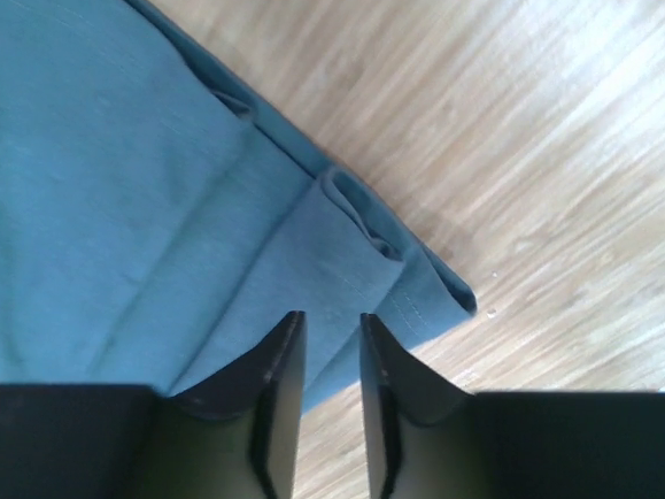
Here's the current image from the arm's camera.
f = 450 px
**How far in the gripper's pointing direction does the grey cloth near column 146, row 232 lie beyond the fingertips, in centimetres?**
5.9 cm

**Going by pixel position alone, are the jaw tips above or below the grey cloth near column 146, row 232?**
below

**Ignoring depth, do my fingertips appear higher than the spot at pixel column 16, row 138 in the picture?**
no

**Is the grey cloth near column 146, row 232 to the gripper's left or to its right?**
left

